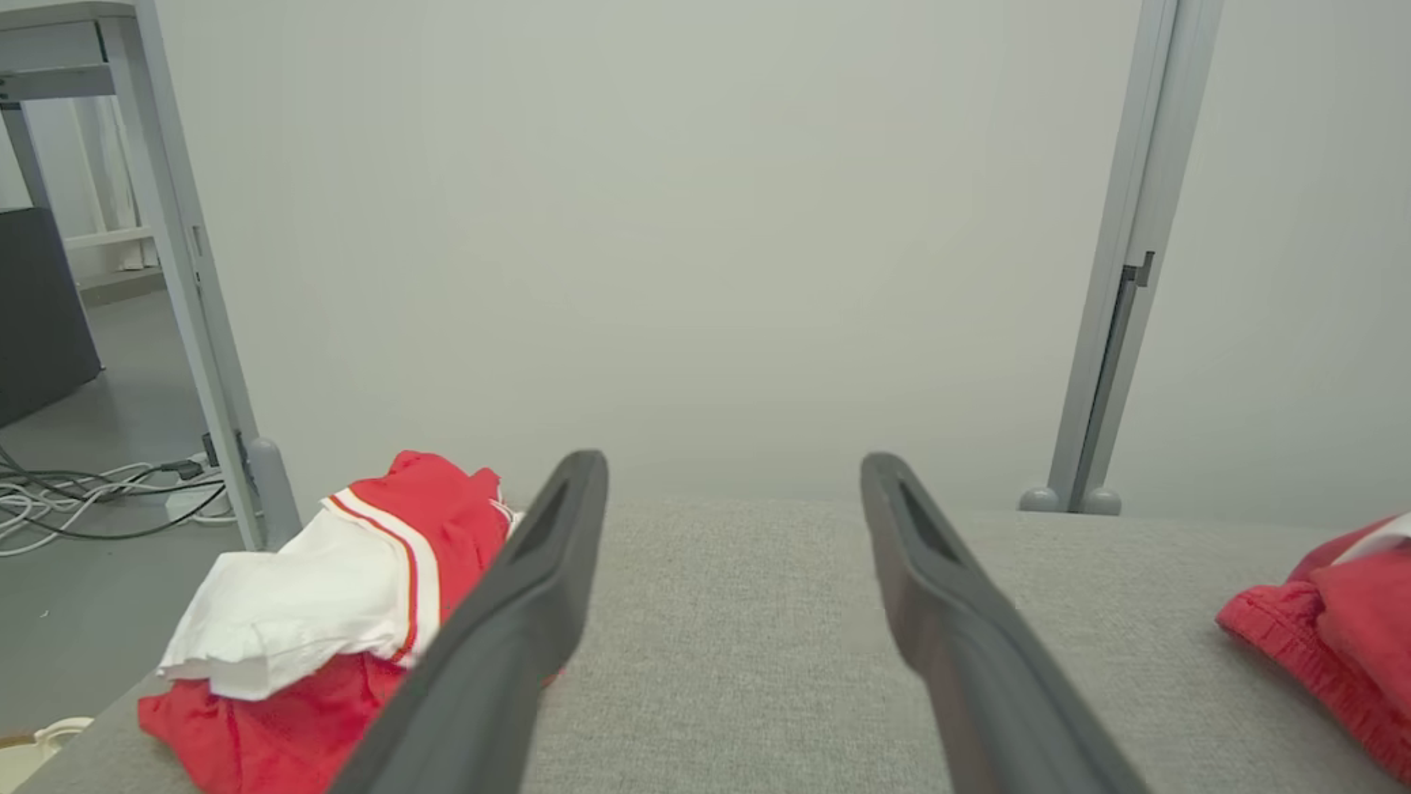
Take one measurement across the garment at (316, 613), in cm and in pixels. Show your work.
Actual size ≈ 18.5 cm
Edges: (195, 782), (431, 455)
Apparent size = √((431 - 195)² + (782 - 455)²) = 403 px
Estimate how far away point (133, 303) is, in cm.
244.5
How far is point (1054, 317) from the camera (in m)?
0.668
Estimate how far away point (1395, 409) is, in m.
0.666
